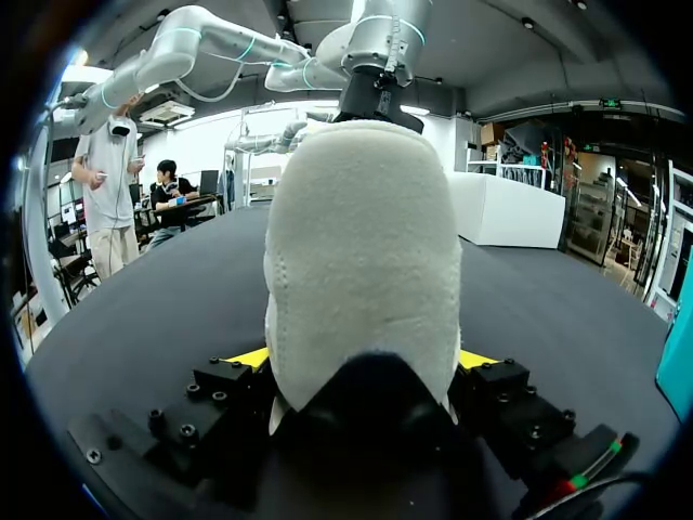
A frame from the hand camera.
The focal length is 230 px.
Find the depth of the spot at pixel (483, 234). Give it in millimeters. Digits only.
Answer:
399
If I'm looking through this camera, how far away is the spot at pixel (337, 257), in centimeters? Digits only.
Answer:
6.3
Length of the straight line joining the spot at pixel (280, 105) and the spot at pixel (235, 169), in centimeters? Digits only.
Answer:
314.4
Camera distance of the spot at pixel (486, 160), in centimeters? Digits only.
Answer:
363.6
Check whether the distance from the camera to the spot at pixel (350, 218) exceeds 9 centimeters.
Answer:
no
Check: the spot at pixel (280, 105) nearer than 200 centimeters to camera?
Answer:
no
